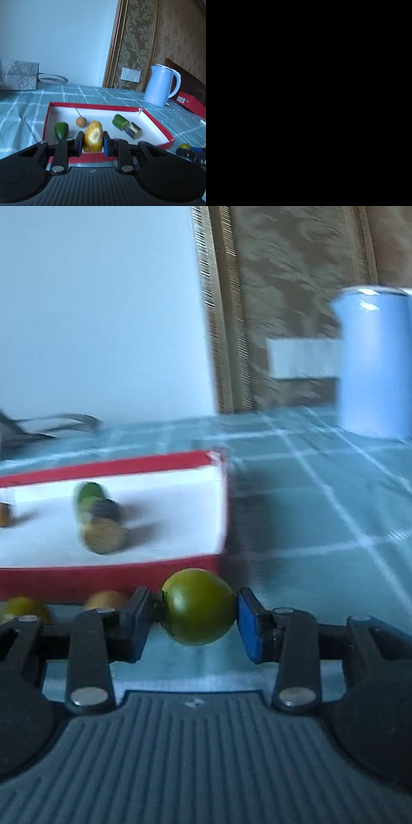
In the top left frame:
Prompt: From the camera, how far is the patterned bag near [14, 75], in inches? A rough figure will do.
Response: Its depth is about 15 inches.

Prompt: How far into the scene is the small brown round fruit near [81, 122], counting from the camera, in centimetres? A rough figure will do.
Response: The depth is 28 centimetres.

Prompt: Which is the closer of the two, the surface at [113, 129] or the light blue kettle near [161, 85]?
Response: The surface at [113, 129] is nearer.

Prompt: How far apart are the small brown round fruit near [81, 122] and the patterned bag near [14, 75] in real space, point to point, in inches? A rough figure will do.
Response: Straight line: 14 inches.

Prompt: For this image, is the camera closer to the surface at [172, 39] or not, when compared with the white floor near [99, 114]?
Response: No

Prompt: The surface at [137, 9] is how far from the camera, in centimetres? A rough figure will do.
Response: The surface at [137, 9] sits about 67 centimetres away.

